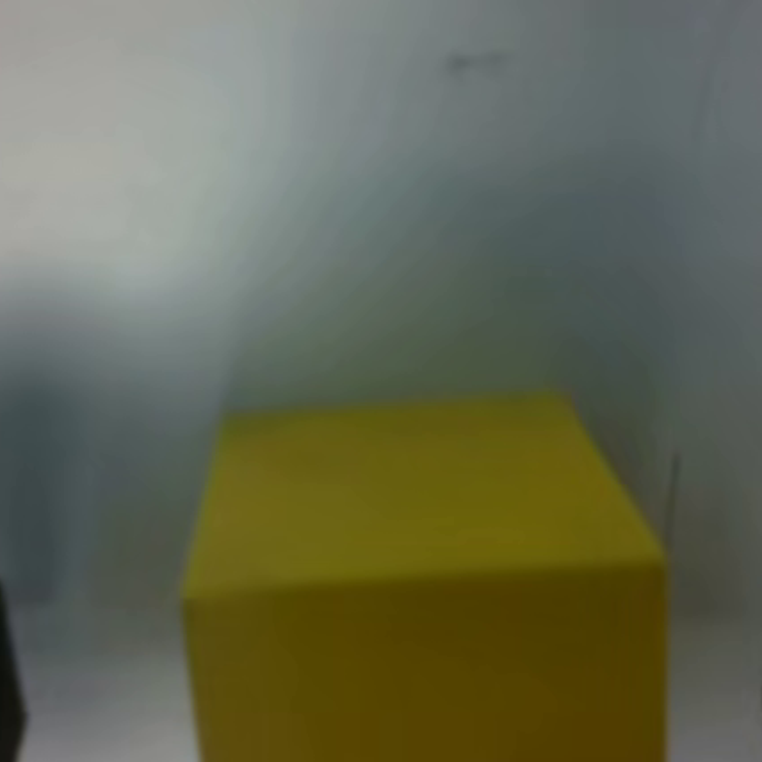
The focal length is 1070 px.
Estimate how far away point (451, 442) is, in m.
0.108
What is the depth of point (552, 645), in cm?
8.5
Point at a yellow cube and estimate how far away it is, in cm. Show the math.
Location: (426, 572)
Edge pixels: (184, 581), (668, 581)
Size in pixels = 668 - 184 = 484 px
Actual size: about 3.8 cm
Depth = focal length * actual size / size in pixels = 1070 * 3.8 / 484 = 8.4 cm
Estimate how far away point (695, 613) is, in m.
0.121
